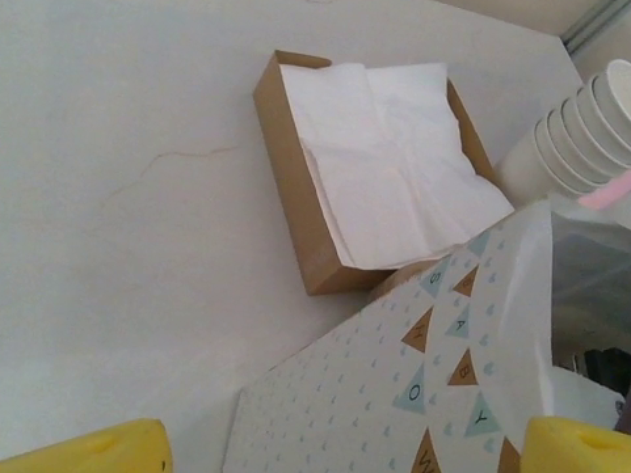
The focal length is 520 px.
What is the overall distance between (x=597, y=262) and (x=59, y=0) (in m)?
0.46

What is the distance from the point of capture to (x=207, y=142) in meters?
0.44

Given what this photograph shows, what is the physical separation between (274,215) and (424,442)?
314 mm

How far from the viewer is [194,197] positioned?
0.41 metres

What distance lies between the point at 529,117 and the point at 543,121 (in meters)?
0.26

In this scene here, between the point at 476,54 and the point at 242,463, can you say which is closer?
the point at 242,463

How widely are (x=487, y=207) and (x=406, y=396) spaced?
0.36 meters

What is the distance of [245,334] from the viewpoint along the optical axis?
376mm

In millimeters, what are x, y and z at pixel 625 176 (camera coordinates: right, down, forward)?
(319, -62, 517)

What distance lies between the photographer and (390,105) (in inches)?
19.59

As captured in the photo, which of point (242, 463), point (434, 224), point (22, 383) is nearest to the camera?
point (242, 463)

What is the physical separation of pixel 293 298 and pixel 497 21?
61.3cm

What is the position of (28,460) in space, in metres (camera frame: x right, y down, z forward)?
(-0.042, 0.033, 0.076)

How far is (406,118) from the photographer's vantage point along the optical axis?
499 mm

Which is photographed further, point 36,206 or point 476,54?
point 476,54

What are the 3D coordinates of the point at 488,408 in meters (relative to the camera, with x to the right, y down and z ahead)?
(0.042, 0.041, 0.121)

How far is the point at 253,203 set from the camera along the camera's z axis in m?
0.43

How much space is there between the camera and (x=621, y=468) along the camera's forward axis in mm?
67

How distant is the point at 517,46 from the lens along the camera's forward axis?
0.78 meters

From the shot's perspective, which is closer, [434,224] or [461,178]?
[434,224]

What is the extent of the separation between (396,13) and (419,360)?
1.991ft

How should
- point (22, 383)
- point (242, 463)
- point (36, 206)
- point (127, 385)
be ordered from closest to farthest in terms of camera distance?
point (242, 463) → point (22, 383) → point (127, 385) → point (36, 206)

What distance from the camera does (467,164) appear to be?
51.6cm
